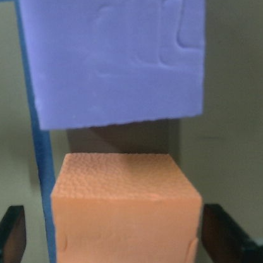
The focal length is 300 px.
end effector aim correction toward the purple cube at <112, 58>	Left 0.4 cm, up 7.6 cm.
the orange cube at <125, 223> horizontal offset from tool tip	Right 0.3 cm.
